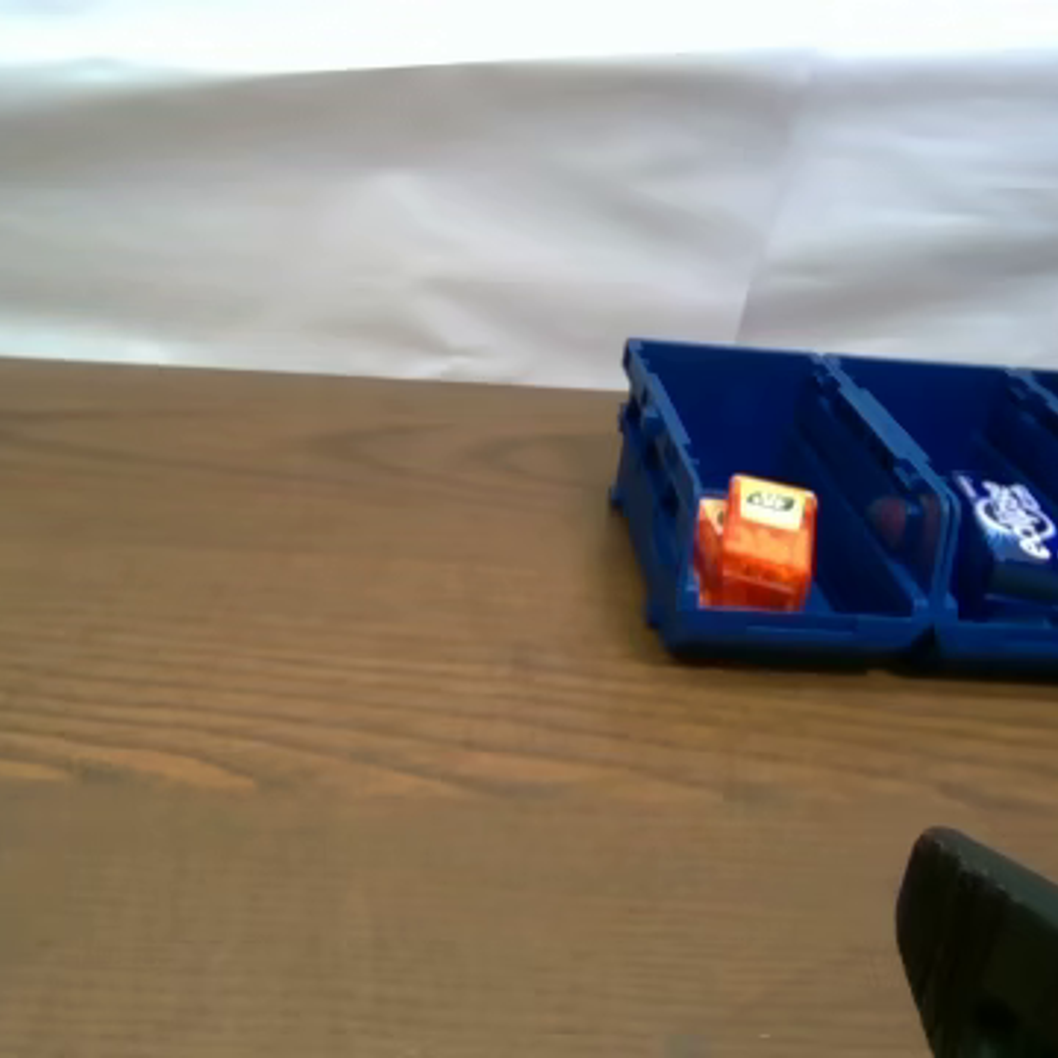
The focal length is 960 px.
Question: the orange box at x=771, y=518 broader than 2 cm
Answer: yep

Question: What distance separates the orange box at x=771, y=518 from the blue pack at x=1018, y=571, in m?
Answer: 0.101

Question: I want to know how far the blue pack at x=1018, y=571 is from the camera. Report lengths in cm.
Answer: 38.9

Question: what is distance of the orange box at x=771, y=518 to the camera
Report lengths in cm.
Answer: 39.9

